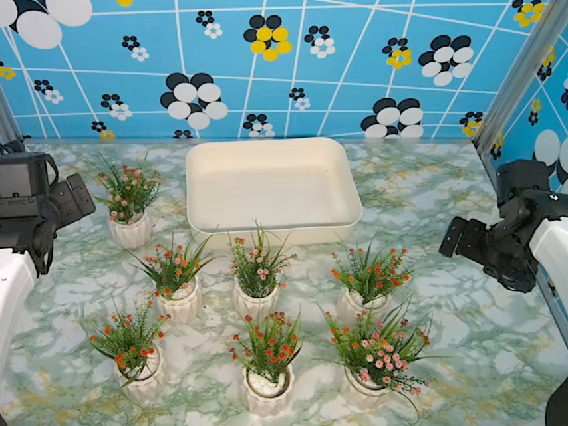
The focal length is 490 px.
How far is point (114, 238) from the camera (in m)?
1.012
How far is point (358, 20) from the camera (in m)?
1.019
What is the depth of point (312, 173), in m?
1.155
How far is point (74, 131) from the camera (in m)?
1.257
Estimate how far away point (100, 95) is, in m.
1.172
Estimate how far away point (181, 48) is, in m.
1.078
